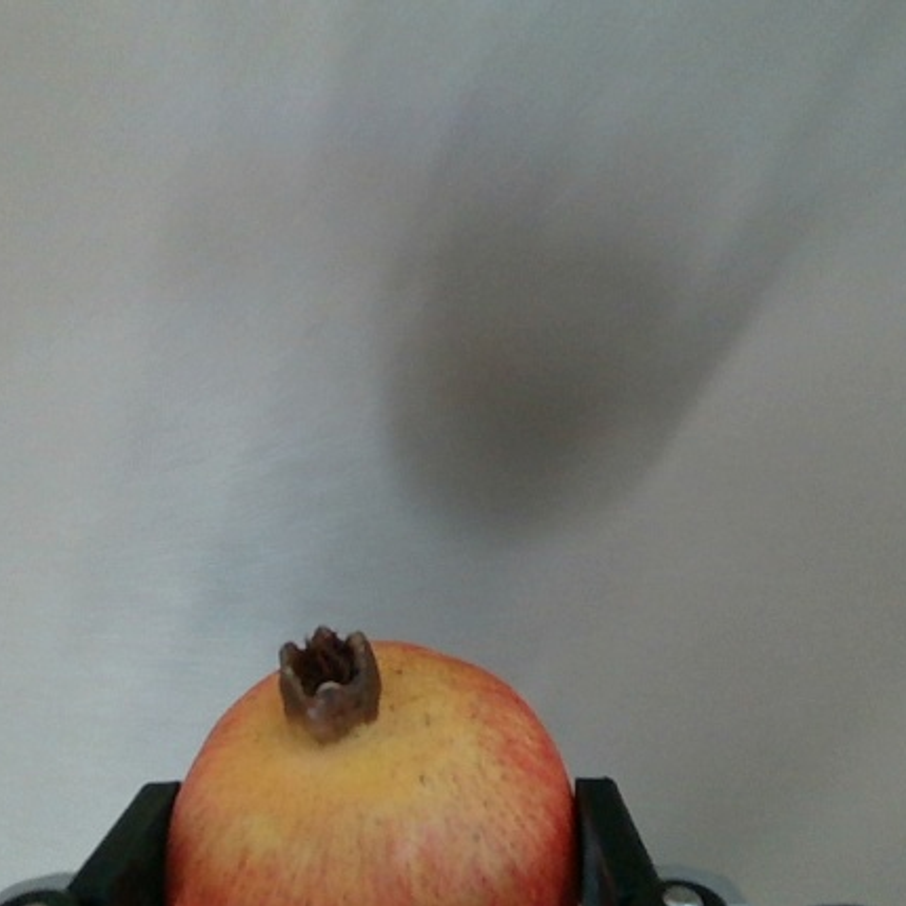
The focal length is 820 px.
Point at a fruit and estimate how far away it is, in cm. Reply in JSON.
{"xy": [373, 848], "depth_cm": 11.9}
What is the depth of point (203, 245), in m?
0.206
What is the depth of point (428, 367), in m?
0.219
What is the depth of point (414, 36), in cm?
18.2
